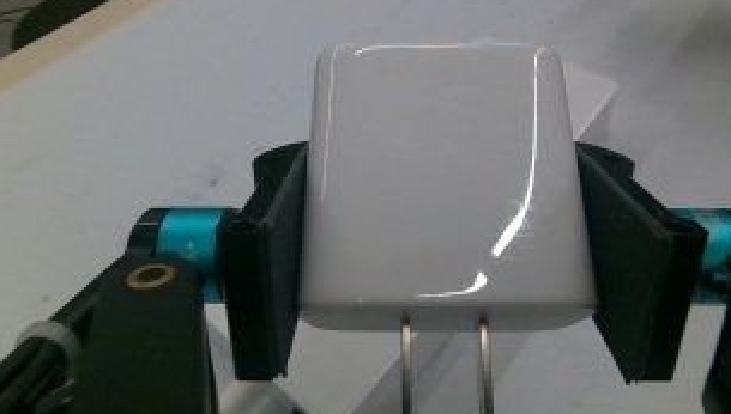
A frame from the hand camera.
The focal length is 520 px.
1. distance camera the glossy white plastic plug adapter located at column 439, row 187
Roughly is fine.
0.09 m
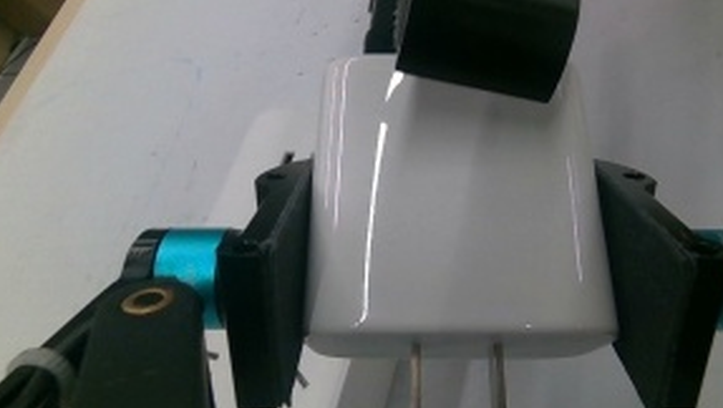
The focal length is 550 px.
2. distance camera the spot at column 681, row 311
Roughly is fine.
0.07 m
